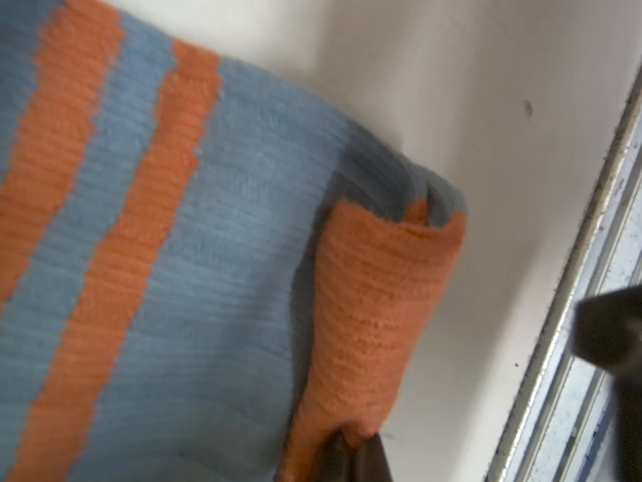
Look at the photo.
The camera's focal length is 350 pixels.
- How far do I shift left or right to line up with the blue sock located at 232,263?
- left: 0.026 m
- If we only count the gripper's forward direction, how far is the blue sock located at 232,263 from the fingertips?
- 0.008 m
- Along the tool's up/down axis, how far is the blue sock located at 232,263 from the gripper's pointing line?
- up: 0.050 m
